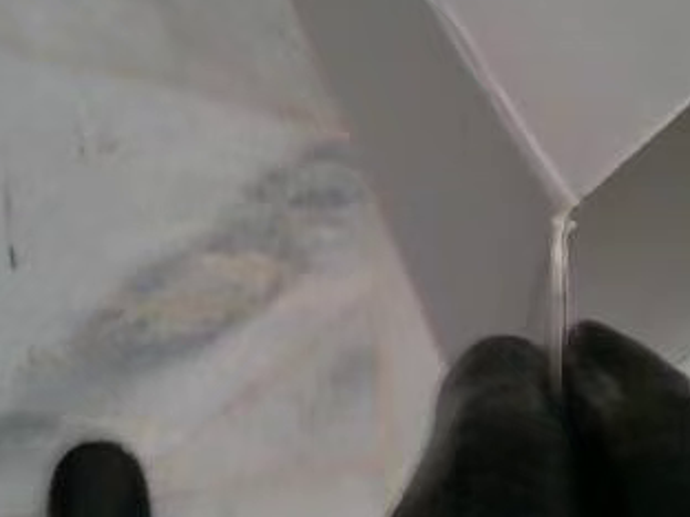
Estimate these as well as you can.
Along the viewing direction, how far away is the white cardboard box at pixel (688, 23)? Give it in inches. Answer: 4.2 in
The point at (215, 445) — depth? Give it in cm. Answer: 68.2 cm
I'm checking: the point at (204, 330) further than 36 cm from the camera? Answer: Yep
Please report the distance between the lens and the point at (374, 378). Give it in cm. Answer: 70.3 cm
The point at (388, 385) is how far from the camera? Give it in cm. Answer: 70.3 cm
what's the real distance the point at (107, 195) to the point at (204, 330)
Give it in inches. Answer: 4.9 in
